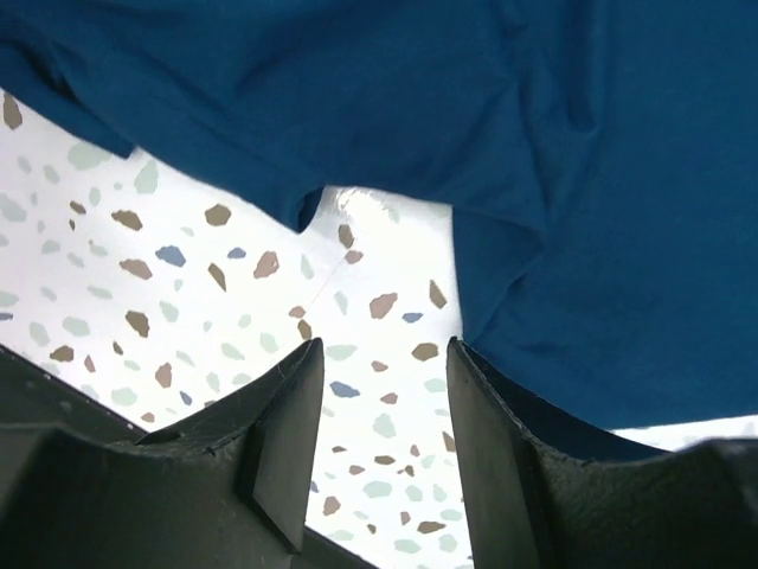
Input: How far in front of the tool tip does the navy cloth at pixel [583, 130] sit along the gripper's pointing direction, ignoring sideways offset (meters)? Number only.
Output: 0.115
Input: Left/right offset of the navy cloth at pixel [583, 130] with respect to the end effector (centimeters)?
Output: 9.2 to the right
